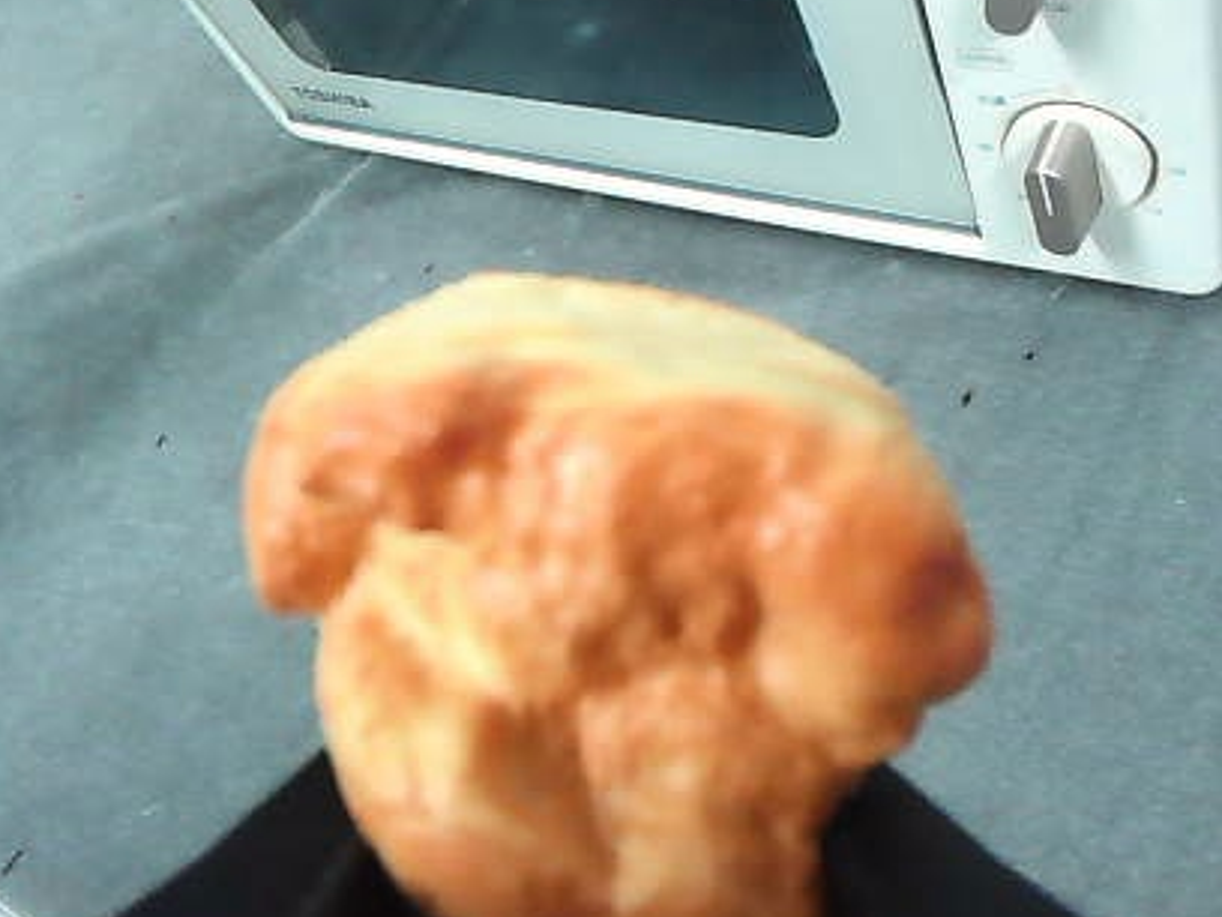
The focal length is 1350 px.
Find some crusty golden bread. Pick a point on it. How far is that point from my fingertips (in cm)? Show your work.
Where the fingertips would meet: pixel (598, 704), depth ≈ 12.3 cm
Crusty golden bread: pixel (621, 636), depth ≈ 7.9 cm
Forward = object depth - fingertip depth = 7.9 - 12.3 = -4.4 cm
Right of the fingertips ≈ 0.1 cm
Down from the fingertips ≈ -1.5 cm
Straight-line distance = √(forward² + right² + down²) = √((-4.4)² + 0.1² + (-1.5)²) = 4.6 cm
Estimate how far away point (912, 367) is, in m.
0.413
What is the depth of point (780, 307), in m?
0.444
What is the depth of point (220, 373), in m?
0.531
